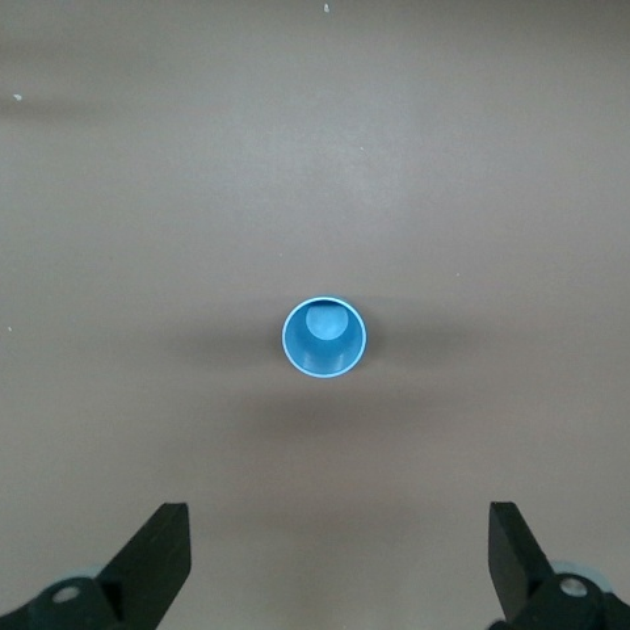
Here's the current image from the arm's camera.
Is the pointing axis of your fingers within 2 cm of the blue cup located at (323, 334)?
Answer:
no
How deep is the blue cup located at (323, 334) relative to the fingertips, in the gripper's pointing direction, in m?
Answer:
0.402
